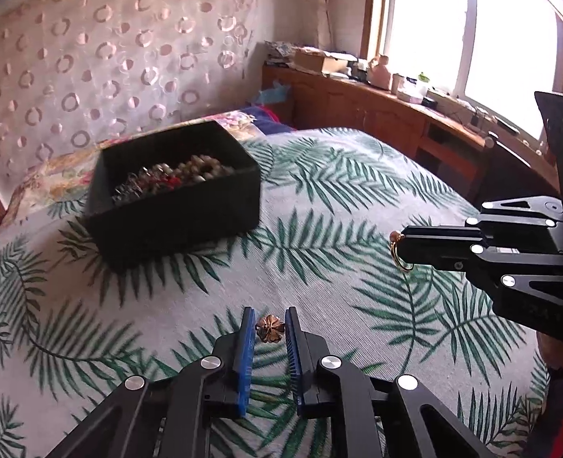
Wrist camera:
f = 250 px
the spot at pixel (x=218, y=101) camera depth ... 185.5 centimetres
Euclidean distance the spot at pixel (x=152, y=295) to the spot at pixel (x=209, y=162) ... 12.0 centimetres
the spot at pixel (x=234, y=391) / the spot at pixel (x=218, y=101) distance ... 217.2 centimetres
estimated depth of the spot at pixel (x=269, y=116) ... 130.1 centimetres
the spot at pixel (x=234, y=391) z distance from camera ... 6.5 centimetres
less depth (the spot at pixel (x=320, y=259) vs the spot at pixel (x=180, y=191)) ... The spot at pixel (x=180, y=191)
the spot at pixel (x=152, y=295) depth from viewpoint ... 15.0 centimetres
true distance the spot at pixel (x=320, y=259) to the spot at pixel (x=180, y=191) ... 11.1 centimetres
